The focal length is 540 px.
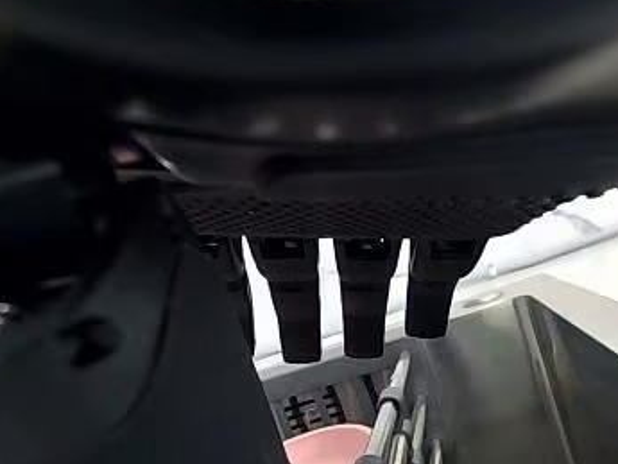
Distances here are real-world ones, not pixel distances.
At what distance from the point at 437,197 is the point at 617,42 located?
25mm

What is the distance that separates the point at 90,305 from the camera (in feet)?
0.173

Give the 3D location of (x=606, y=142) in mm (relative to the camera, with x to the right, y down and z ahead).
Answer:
(34, -10, 62)

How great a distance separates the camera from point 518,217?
0.261 ft

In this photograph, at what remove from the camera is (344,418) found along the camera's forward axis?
1.392 feet

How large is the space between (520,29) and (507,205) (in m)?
0.028

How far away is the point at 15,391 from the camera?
1.90 inches

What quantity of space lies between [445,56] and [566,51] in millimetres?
13

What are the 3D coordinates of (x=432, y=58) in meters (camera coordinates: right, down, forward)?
(0.013, -0.017, 0.057)

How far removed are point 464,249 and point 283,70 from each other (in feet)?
0.187

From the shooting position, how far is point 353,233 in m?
0.085

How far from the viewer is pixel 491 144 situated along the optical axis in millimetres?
63

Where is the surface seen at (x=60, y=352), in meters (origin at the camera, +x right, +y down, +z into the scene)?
(-0.022, 0.011, 0.050)

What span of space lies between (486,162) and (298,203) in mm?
25

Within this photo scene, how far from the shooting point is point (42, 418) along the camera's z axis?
5.0 cm

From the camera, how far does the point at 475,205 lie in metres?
0.078

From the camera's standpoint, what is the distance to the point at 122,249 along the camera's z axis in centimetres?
5.6

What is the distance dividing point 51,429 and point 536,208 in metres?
0.066
